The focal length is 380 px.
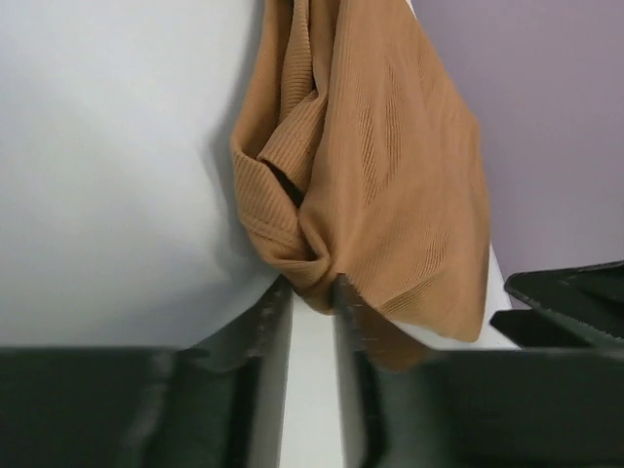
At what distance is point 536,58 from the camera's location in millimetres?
302

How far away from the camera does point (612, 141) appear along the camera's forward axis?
1.010 feet

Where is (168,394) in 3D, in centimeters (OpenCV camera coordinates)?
(-1.4, 1.6, 3.7)

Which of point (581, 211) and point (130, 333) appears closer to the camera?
point (130, 333)

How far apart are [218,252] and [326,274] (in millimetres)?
40

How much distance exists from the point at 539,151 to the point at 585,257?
0.408 ft

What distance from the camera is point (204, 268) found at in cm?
12.9

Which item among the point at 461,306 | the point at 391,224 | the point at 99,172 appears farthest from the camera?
the point at 461,306

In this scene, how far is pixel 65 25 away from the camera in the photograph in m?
0.10

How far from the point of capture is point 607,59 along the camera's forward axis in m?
0.28

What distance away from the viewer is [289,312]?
13.8 cm

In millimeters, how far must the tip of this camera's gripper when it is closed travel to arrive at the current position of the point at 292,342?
28

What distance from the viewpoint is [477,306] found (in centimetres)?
30.1

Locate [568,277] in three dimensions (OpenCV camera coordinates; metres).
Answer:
(0.144, 0.024, 0.209)

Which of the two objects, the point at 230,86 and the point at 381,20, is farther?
the point at 381,20

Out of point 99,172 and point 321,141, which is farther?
point 321,141

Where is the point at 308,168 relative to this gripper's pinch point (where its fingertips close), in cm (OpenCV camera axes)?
(0.1, -4.4, 0.3)

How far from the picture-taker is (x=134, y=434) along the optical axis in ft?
0.10

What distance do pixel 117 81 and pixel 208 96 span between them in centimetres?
3.2

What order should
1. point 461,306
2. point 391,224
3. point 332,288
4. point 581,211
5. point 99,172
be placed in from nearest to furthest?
point 99,172 < point 332,288 < point 391,224 < point 461,306 < point 581,211

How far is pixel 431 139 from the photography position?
0.850 feet

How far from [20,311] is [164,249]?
39mm

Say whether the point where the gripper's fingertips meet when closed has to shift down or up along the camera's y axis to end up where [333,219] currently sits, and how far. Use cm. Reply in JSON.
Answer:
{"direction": "up", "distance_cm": 2.3}

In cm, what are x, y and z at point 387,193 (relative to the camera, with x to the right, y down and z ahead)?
(3.8, -2.0, 19.2)

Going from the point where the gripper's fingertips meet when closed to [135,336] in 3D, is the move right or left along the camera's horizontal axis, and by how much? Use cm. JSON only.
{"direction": "left", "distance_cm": 4.9}

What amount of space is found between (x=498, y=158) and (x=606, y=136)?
84 mm

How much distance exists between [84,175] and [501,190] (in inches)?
14.67
